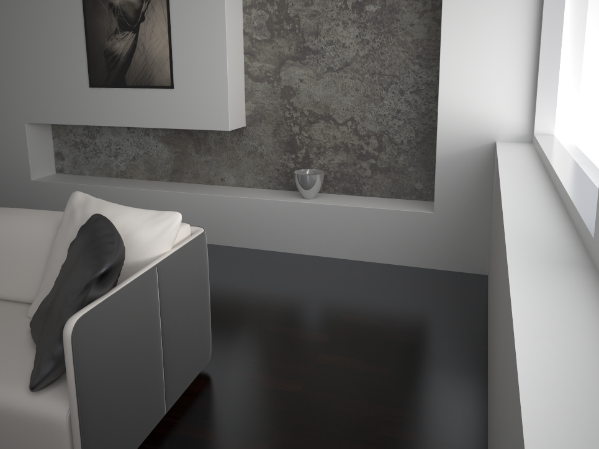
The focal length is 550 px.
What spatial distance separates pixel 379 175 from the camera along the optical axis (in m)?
3.90

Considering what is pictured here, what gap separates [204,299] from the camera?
2.41 metres

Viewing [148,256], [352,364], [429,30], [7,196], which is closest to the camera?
[148,256]

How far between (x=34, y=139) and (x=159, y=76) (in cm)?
141

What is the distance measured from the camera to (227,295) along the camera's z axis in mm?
3318

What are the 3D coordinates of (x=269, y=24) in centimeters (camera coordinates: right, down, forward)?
(-22, -145, 383)

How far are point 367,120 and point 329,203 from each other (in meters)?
0.65

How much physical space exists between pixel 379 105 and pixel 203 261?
1.95 meters

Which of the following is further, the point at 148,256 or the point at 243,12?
the point at 243,12

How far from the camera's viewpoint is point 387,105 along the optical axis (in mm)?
3732

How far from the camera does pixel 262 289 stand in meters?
3.40

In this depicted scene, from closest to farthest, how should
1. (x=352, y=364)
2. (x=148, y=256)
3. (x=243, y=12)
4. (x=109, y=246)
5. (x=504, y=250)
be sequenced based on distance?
(x=504, y=250) → (x=109, y=246) → (x=148, y=256) → (x=352, y=364) → (x=243, y=12)

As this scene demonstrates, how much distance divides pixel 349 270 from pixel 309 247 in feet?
1.29

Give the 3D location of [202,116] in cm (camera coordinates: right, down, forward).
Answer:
(-71, -78, 390)

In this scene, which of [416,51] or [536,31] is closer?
[536,31]

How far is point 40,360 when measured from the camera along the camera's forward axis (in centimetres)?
179

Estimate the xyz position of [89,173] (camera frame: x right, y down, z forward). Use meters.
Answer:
(-1.82, -0.44, 4.72)

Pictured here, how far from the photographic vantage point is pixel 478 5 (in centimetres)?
311

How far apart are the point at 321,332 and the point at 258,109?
6.14 feet

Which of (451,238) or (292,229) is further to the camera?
(292,229)

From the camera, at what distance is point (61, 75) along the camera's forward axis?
4194mm

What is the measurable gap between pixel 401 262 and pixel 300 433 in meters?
1.80

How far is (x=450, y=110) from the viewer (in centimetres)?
334
